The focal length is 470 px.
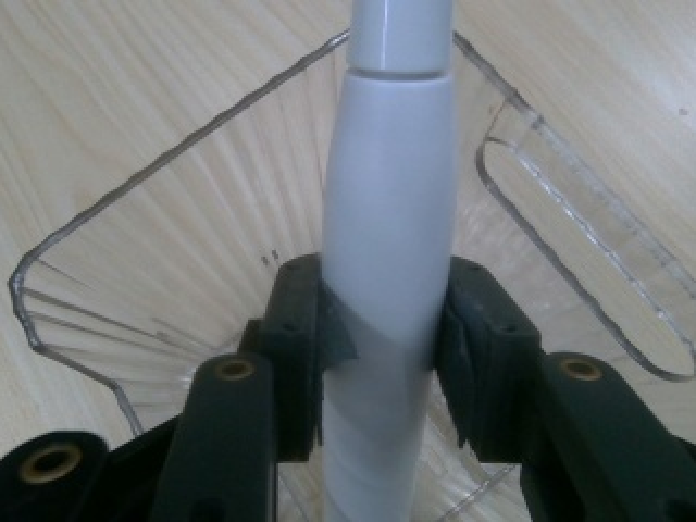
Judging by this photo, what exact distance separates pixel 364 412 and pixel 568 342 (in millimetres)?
122

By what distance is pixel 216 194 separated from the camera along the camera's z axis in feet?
0.66

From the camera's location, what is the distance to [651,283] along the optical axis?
0.19 meters

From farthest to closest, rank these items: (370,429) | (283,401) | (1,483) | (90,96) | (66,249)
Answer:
(90,96) → (66,249) → (370,429) → (283,401) → (1,483)

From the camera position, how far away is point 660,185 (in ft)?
0.67

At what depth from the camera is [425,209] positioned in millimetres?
81

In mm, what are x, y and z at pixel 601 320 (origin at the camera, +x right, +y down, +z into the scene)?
(99, 23, 187)

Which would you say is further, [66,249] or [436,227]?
[66,249]

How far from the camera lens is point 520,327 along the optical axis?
0.07m

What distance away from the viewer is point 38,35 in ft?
0.73

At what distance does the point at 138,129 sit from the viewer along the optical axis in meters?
0.21

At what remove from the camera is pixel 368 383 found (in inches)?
3.60

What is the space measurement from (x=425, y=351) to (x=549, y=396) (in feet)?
0.09

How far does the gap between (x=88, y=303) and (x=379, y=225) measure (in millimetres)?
153

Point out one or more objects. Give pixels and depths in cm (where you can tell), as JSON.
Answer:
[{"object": "clear plastic holder", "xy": [146, 218]}, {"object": "toothbrush handle", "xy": [386, 270], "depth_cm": 8.3}]

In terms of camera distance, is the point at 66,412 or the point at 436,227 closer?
the point at 436,227

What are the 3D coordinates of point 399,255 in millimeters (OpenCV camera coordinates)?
(9, -1, 82)

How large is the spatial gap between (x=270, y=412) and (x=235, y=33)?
8.37 inches
